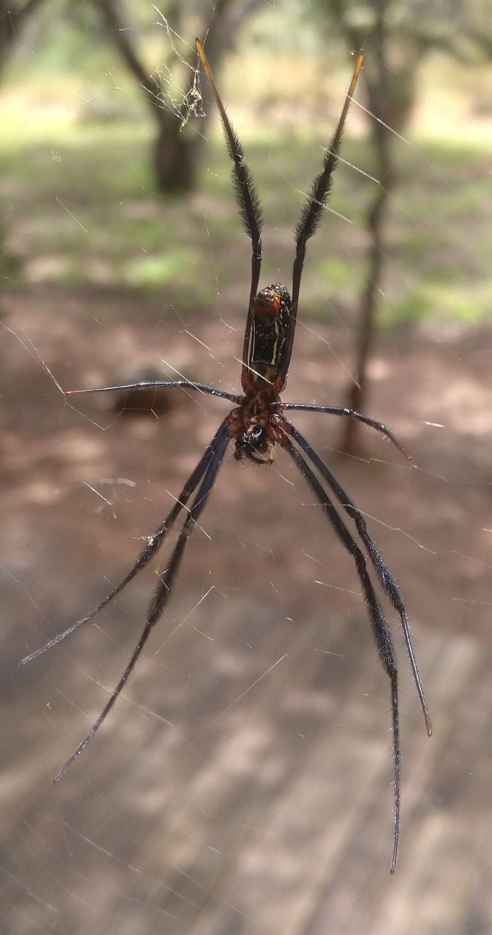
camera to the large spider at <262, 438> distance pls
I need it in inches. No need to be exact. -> 6 inches
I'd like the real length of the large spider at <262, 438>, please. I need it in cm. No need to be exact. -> 12 centimeters
